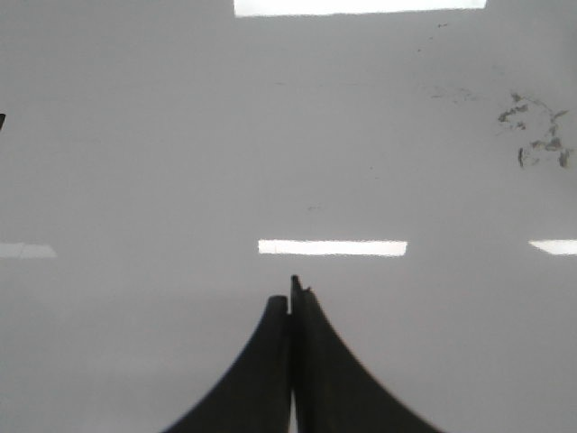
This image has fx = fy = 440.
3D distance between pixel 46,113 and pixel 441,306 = 12.9 inches
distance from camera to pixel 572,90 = 13.5 inches
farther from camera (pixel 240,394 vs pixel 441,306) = Pixel 441,306
